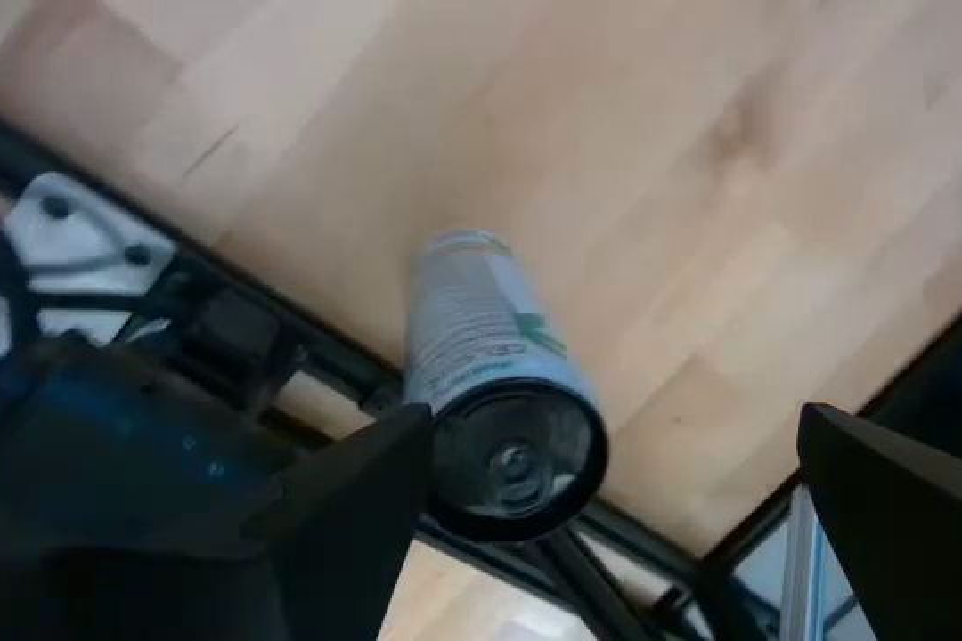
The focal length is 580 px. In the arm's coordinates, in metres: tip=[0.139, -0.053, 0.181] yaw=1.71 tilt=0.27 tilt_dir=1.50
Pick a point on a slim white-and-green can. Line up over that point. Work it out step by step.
Slim white-and-green can: pixel (490, 385)
Going straight down, the gripper lands at: (474, 215)
Offset right in the picture ≈ -0.017 m, after correcting for the viewing angle (in raw pixels, the point is right of the landing spot)
Offset up in the picture ≈ -0.010 m
Picture right, in the arm's axes = (cos(yaw), sin(yaw)) = (cos(1.71), sin(1.71)) = (-0.139, 0.990)
Picture up, in the arm's axes = (-sin(yaw), cos(yaw)) = (-0.990, -0.139)
Move = offset right × picture right + offset up × picture up = -0.017 × (-0.139, 0.990) + (-0.010) × (-0.990, -0.139) = (0.012, -0.015) m
New position = tip + move = (0.139, -0.053) + (0.012, -0.015) = (0.151, -0.068) m
Length of the move = √(0.012² + (-0.015)²) = 0.019 m
Lined up already (within 0.02 m)? 0.019 < 0.02, so yes
